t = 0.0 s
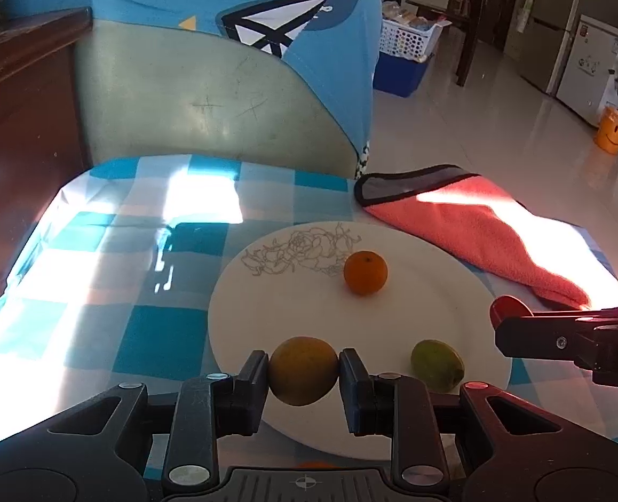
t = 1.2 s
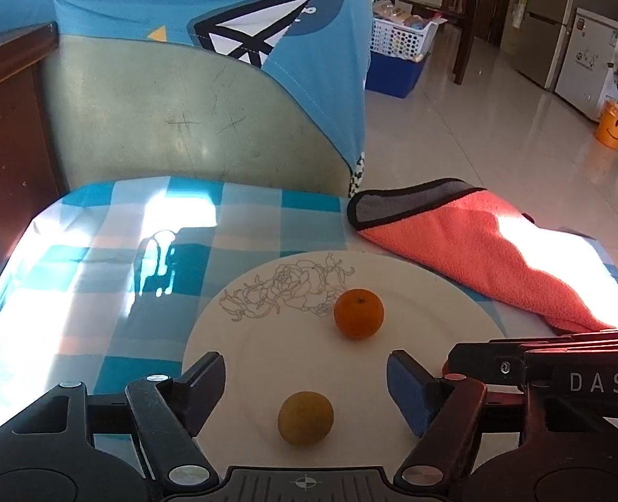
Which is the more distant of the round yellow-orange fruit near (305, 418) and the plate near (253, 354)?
plate

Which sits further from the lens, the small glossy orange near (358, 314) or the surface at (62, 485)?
small glossy orange near (358, 314)

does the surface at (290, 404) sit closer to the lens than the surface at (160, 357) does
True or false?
true

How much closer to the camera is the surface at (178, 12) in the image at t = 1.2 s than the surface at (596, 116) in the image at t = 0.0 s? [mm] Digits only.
1745

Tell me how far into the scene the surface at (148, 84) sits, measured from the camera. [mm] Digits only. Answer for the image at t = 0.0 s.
361

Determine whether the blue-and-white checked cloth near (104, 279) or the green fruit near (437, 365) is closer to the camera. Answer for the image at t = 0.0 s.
green fruit

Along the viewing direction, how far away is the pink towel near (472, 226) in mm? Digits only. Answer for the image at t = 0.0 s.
353

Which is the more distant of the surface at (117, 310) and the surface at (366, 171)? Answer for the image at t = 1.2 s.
surface at (366, 171)

